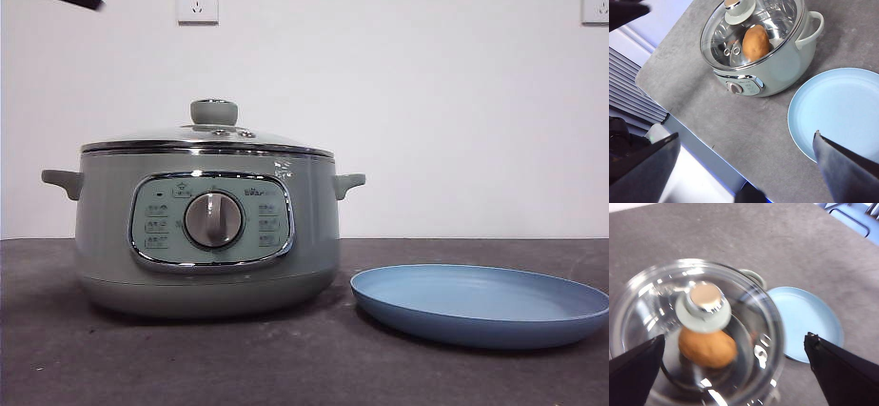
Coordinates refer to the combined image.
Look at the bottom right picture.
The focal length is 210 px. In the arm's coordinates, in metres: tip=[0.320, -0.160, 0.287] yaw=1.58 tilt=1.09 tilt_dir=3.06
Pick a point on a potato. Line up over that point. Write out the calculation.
Potato: at (707, 348)
Where the gripper would land: (714, 404)
Offset right in the picture ≈ -0.014 m
Offset up in the picture ≈ 0.081 m
Picture right, in the arm's axes = (cos(yaw), sin(yaw)) = (cos(1.58), sin(1.58)) = (-0.009, 1.000)
Picture up, in the arm's axes = (-sin(yaw), cos(yaw)) = (-1.000, -0.009)
Move = offset right × picture right + offset up × picture up = -0.014 × (-0.009, 1.000) + 0.081 × (-1.000, -0.009) = (-0.081, -0.015) m
Goal = tip + move = (0.320, -0.160) + (-0.081, -0.015) = (0.239, -0.175) m
Distance to move = √((-0.081)² + (-0.015)²) = 0.082 m
Already lined up (within 0.02 m)? 0.082 ≥ 0.02, so no
